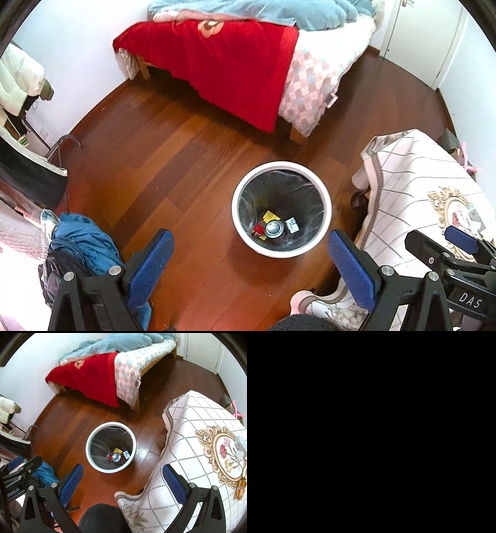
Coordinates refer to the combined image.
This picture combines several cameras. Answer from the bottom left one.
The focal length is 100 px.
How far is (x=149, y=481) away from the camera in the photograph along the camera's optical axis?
1.017ft

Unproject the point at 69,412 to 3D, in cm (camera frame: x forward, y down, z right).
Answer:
(100.2, -30.4, -64.6)

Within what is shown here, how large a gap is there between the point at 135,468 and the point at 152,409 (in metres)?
0.528

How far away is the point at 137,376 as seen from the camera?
0.440 meters

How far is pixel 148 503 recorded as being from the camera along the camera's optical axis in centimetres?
18.0

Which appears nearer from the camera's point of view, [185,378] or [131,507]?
[131,507]

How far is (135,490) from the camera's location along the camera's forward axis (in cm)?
55.6

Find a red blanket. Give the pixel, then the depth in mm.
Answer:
(92, 374), 579 mm

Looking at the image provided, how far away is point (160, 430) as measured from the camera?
0.699m

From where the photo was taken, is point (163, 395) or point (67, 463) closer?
point (67, 463)

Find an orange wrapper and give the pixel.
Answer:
[240, 489]

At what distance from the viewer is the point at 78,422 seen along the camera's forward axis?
897mm

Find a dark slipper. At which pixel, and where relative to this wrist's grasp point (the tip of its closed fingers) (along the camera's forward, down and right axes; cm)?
[102,517], offset (5.6, 18.2, -5.8)

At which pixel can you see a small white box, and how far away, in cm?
[126,454], 57.4 cm

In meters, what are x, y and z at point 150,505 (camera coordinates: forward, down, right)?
(0.171, 0.156, 0.063)

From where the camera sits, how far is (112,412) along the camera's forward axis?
2.819 feet

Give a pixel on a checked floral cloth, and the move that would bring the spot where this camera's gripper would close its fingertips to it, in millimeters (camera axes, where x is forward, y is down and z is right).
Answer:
(193, 440), offset (80, -27, 191)

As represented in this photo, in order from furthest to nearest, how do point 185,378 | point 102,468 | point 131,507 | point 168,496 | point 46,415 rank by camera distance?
1. point 46,415
2. point 185,378
3. point 102,468
4. point 131,507
5. point 168,496

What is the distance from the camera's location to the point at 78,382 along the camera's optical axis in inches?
28.80

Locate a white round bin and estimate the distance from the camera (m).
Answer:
(134, 440), 0.409 m

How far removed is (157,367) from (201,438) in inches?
58.55

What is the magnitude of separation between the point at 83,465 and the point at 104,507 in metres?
0.529

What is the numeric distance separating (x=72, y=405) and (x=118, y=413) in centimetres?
67.0
